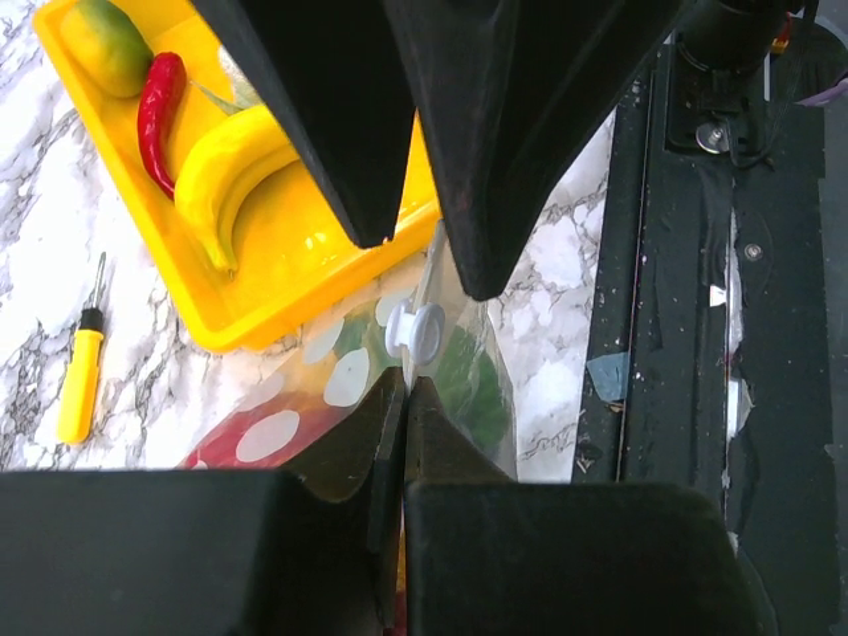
how far do I still have to push forward to be even with the banana at <245, 149>
No need to be exact. Tell me briefly.
Answer: Still 25 cm.
Which way should I jog the tool to line it up with the banana at <245, 149>, left or right? Tell me briefly.
Answer: My answer: left.
